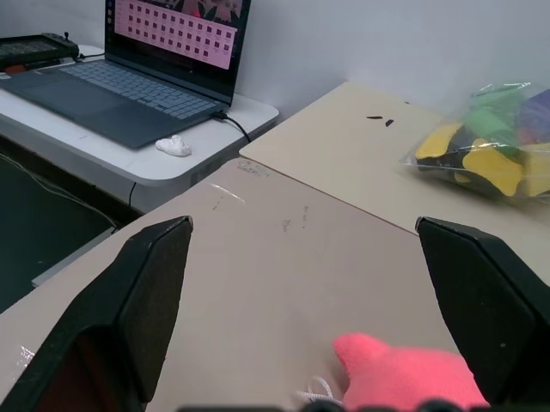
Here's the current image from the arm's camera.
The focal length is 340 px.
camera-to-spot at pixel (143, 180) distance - 40 centimetres.
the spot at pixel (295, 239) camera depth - 27 centimetres.
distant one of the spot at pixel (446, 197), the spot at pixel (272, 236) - The spot at pixel (446, 197).
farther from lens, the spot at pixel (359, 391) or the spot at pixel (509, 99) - The spot at pixel (509, 99).
